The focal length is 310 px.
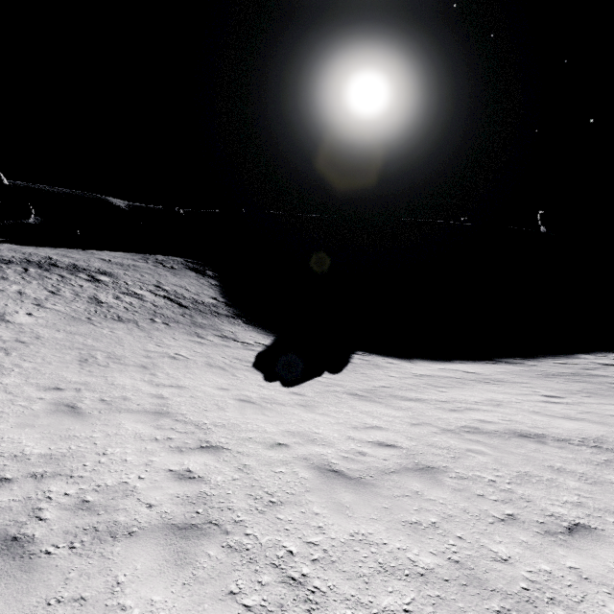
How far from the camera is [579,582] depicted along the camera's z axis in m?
3.39

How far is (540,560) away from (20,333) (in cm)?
1552

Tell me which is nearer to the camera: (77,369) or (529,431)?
(529,431)

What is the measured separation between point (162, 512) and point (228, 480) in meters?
1.06

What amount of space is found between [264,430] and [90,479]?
3.40 m

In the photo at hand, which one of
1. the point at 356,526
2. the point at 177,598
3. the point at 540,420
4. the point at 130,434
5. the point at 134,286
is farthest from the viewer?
the point at 134,286

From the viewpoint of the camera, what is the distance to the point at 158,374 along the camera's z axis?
10.2 metres

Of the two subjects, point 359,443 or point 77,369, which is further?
point 77,369

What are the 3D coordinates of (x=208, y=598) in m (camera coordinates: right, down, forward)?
(-0.89, 2.62, 2.77)

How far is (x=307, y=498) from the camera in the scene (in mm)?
4426

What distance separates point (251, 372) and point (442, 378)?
889cm

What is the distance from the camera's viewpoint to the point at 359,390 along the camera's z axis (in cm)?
1177

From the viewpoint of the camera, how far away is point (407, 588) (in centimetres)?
309

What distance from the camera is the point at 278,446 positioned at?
20.2 ft

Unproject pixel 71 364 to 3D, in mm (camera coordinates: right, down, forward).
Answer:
(-7348, 1781, 9578)

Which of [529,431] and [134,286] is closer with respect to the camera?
[529,431]

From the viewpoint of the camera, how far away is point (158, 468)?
4750 mm

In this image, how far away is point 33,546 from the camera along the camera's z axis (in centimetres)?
311

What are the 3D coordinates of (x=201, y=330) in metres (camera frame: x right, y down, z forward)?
(-6.30, 1.41, 18.41)

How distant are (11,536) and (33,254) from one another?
31120 mm

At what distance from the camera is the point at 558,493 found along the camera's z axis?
525 centimetres

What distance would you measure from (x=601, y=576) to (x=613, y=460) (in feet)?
15.3

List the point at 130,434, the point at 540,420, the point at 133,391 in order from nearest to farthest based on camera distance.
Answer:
the point at 130,434 < the point at 133,391 < the point at 540,420
